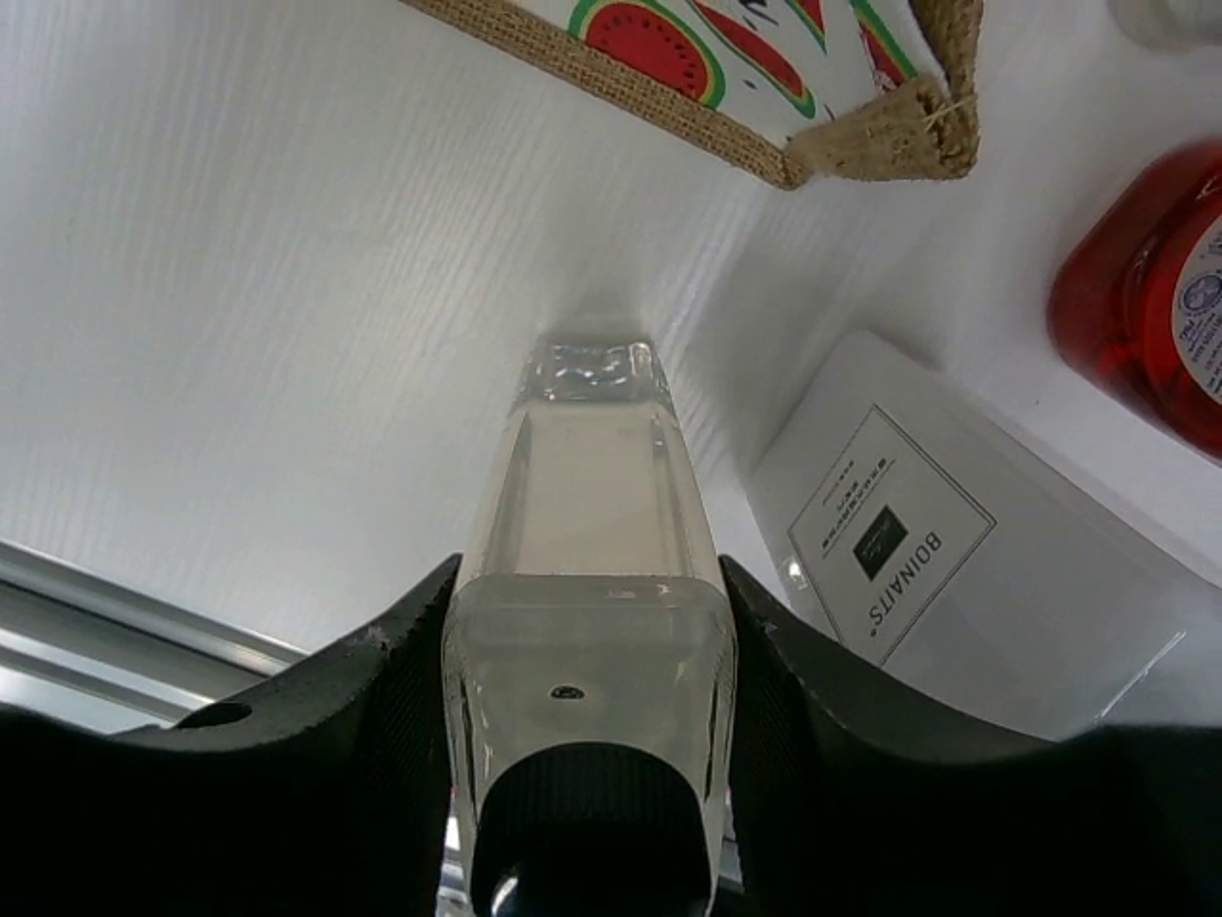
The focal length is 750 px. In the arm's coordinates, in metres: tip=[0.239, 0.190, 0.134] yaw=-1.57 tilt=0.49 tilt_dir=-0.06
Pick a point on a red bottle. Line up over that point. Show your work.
Red bottle: at (1135, 314)
Going straight down, the gripper lands at: (592, 566)
Error right in the picture ≈ 0.160 m
Error up in the picture ≈ 0.036 m
Picture right, in the arm's axes = (cos(yaw), sin(yaw)) = (cos(-1.57), sin(-1.57)) = (0.001, -1.000)
Picture up, in the arm's axes = (-sin(yaw), cos(yaw)) = (1.000, 0.001)
Move = error right × picture right + error up × picture up = 0.160 × (0.001, -1.000) + 0.036 × (1.000, 0.001) = (0.036, -0.160) m
Goal = tip + move = (0.239, 0.190) + (0.036, -0.160) = (0.275, 0.030) m
Distance to move = √(0.036² + (-0.160)²) = 0.164 m
Lined up before the move (within 0.02 m)? 0.164 ≥ 0.02, so no
